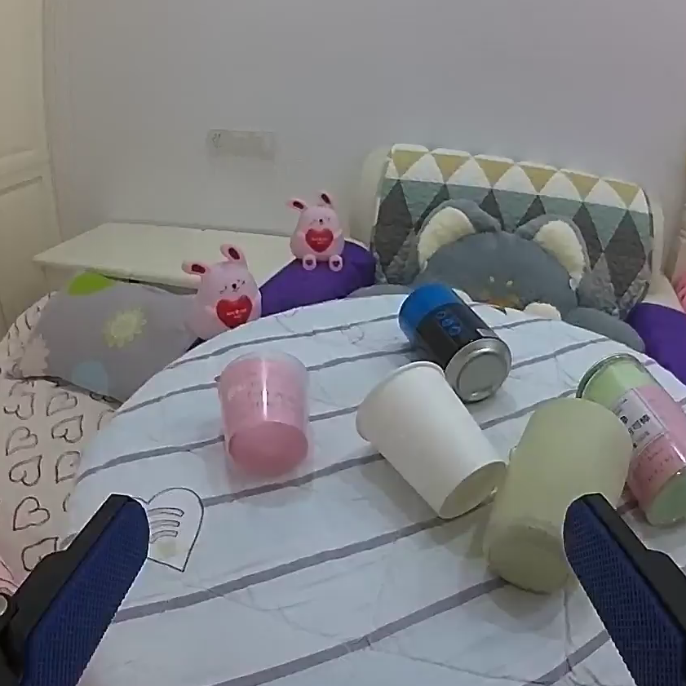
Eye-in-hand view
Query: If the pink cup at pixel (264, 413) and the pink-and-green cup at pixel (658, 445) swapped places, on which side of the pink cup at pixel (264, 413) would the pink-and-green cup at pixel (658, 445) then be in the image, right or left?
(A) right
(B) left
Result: (B) left
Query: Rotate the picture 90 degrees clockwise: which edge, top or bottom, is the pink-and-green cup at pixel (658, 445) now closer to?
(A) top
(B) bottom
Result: (B) bottom
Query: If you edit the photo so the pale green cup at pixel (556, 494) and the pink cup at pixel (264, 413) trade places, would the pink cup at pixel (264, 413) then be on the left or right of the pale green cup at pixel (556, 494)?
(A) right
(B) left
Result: (A) right
